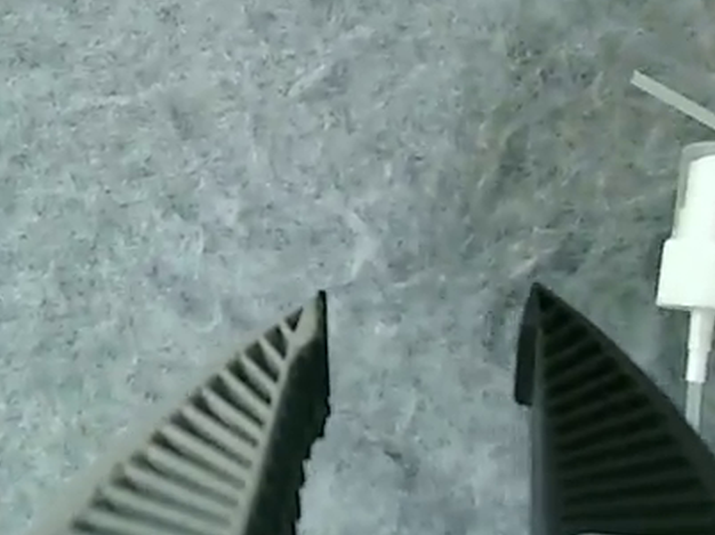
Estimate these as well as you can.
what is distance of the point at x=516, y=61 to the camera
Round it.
20cm
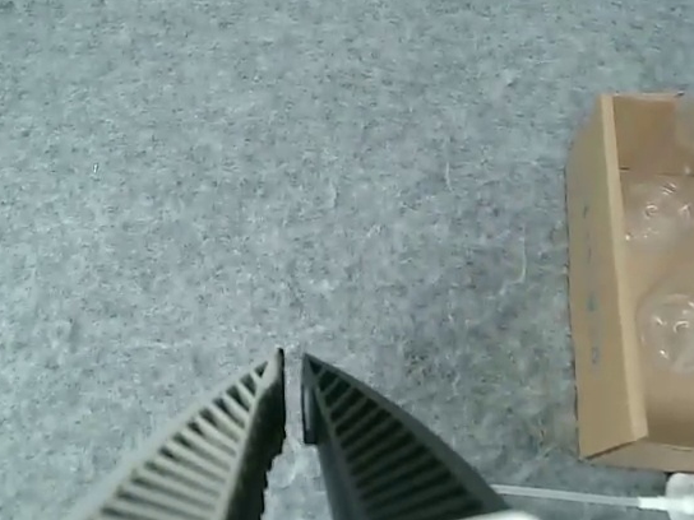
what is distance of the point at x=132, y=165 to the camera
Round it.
27cm
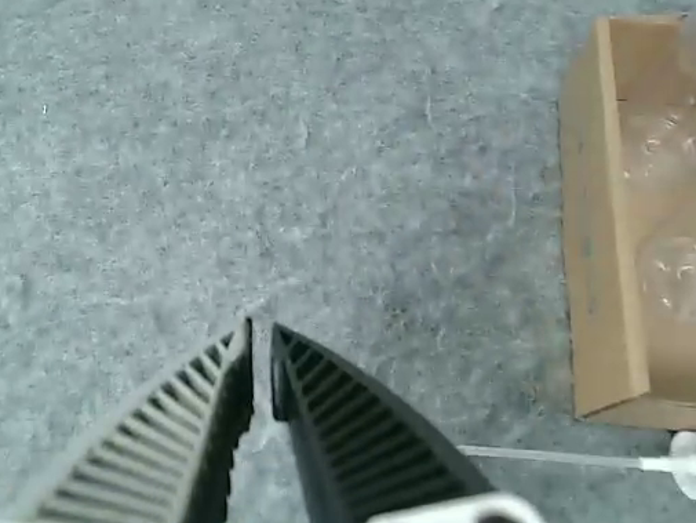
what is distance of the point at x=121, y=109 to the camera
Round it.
26cm
